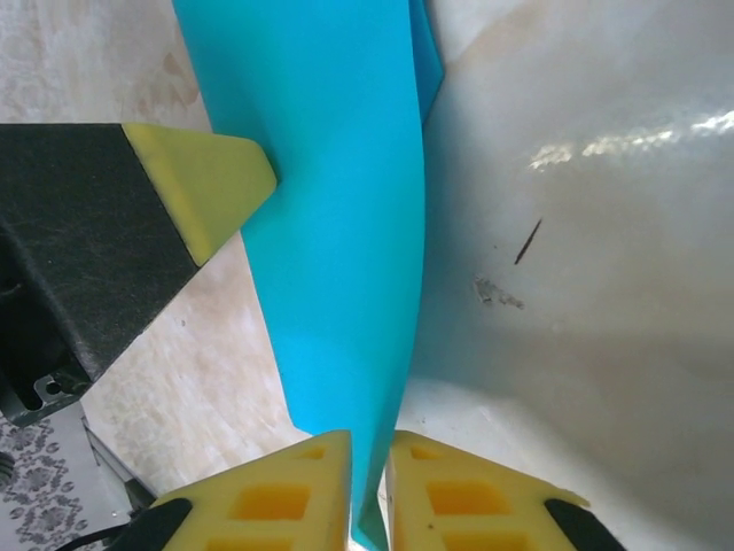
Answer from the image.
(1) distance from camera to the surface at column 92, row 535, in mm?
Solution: 369 millimeters.
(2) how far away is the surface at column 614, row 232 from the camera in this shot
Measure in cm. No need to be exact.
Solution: 7 centimeters.
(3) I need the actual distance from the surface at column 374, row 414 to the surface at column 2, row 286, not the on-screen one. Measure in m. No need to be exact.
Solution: 0.09 meters.
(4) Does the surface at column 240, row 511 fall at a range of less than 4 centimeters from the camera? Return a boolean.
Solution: False
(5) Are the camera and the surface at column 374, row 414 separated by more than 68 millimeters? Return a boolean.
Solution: True
